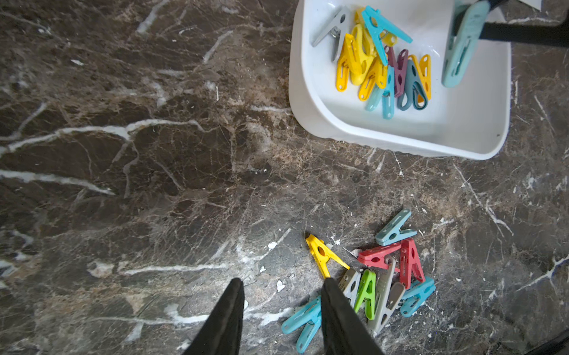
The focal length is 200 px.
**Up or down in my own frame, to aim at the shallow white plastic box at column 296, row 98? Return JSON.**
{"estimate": "up"}

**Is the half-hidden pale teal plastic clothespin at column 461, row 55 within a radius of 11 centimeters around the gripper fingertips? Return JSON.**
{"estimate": false}

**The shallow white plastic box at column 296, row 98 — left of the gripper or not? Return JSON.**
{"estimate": false}

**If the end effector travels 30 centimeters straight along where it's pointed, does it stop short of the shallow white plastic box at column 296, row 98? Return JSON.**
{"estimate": false}

